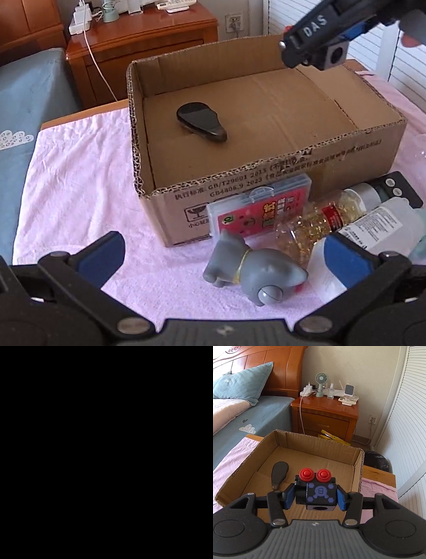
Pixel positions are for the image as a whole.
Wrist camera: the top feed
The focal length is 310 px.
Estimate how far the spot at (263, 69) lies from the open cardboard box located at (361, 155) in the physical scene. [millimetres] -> 245 mm
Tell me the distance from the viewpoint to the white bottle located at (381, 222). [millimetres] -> 199 mm
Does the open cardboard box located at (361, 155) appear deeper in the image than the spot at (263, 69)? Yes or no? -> no
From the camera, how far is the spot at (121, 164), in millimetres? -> 356 mm
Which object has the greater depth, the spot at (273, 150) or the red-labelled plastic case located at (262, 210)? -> the spot at (273, 150)
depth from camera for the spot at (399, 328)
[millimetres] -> 50 mm
